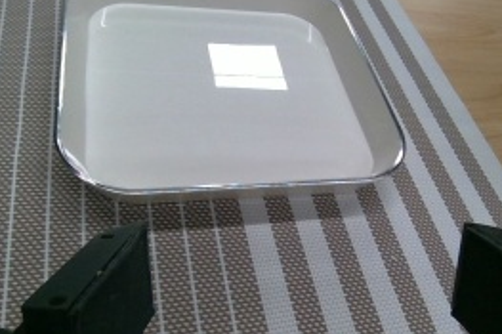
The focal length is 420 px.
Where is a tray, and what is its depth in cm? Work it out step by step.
Position in the image: (228, 100)
Endpoints: (60, 96), (384, 96)
Span in the image = 384 - 60 = 324 px
Real span ~ 15.6 cm
Depth = focal length * real span / span in the image = 420 * 15.6 / 324 = 20.2 cm
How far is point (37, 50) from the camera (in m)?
0.203
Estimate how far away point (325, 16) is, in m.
0.262
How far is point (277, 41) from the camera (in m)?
0.245
